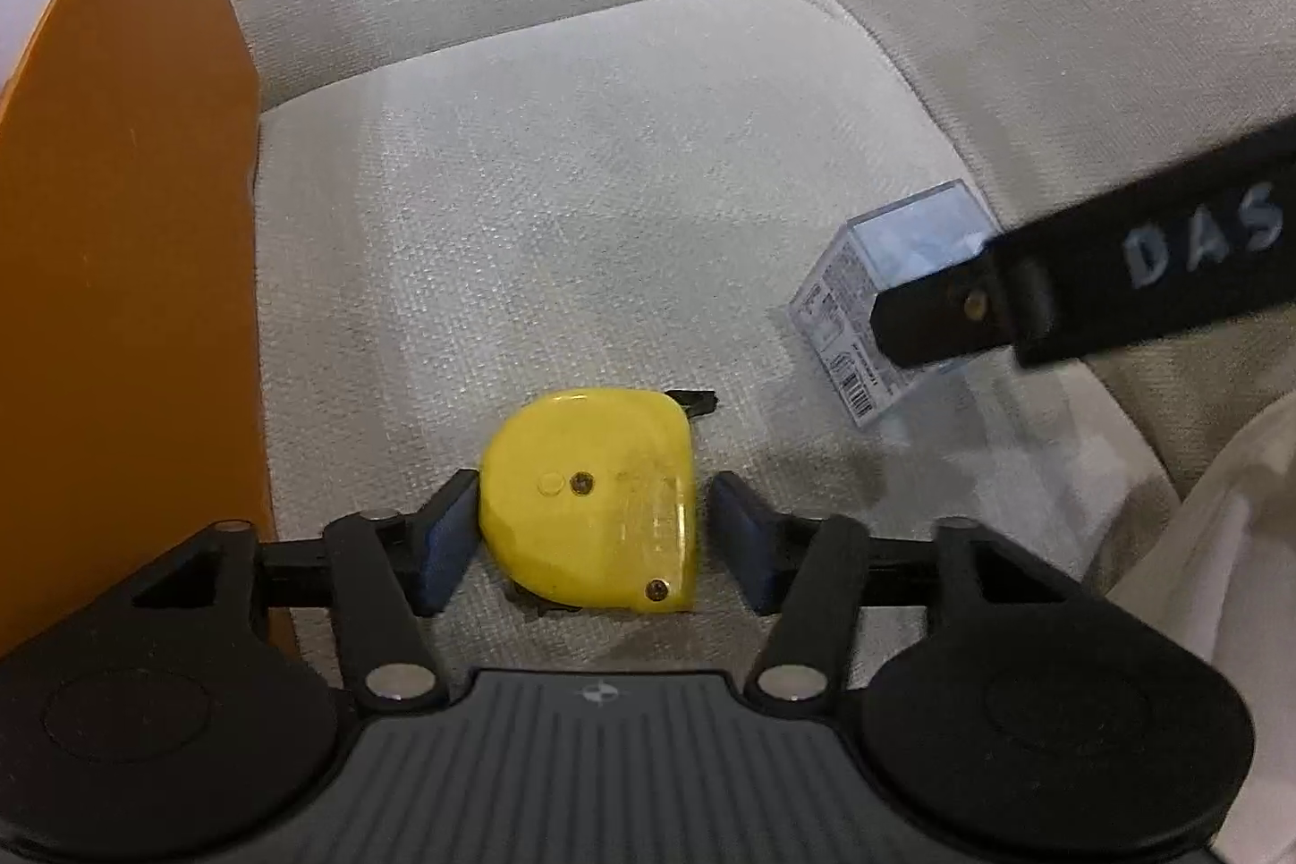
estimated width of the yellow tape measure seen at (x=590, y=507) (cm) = 4.4
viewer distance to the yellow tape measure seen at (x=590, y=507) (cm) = 13.0
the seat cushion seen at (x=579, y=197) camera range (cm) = 20.6
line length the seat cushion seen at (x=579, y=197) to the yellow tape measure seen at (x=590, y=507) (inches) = 4.2
